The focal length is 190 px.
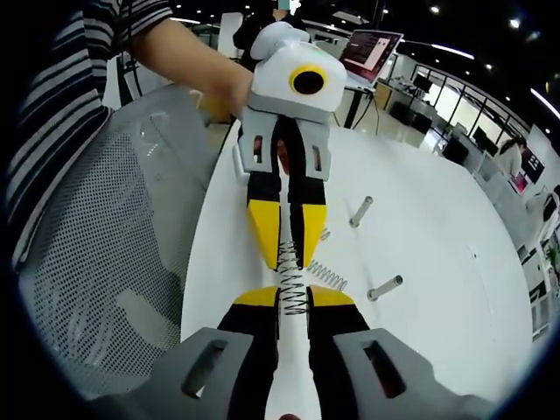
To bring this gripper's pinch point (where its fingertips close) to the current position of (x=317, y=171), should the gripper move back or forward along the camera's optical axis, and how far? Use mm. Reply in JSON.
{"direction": "forward", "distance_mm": 20}

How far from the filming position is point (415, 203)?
0.35m

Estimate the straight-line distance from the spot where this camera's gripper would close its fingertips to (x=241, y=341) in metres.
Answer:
0.08

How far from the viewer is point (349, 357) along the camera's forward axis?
0.04m

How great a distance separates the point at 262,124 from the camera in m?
0.14

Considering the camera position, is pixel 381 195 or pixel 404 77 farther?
pixel 404 77

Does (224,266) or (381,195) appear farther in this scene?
(381,195)

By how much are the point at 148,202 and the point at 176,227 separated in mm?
55

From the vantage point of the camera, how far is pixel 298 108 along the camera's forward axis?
0.453ft

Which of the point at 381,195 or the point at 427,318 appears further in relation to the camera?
the point at 381,195

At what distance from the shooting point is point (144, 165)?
0.19 metres

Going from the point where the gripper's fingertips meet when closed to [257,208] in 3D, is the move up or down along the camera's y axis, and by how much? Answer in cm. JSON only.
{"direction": "up", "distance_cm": 6.1}

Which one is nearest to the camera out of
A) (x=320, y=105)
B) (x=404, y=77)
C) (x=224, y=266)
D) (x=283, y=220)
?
(x=320, y=105)

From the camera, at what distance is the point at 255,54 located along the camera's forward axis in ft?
0.36

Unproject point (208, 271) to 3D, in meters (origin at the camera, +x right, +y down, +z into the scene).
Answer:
(-0.093, 0.075, 0.197)

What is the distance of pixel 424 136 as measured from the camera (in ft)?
11.97

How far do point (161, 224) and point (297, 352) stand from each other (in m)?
0.23

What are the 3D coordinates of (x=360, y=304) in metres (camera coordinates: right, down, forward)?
(0.089, 0.119, 0.193)

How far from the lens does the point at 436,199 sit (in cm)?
38.0

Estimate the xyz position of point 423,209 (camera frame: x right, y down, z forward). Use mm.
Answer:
(307, 4, 339)

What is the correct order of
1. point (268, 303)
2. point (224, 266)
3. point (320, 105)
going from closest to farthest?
point (268, 303) < point (320, 105) < point (224, 266)

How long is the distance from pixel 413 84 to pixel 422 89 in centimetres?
31.4

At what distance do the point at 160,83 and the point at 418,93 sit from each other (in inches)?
218.28

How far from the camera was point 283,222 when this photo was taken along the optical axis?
10.44 inches

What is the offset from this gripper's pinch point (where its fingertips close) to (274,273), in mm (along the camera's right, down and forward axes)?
(-19, 16, 85)

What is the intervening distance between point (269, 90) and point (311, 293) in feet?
0.47

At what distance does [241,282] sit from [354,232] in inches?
6.99
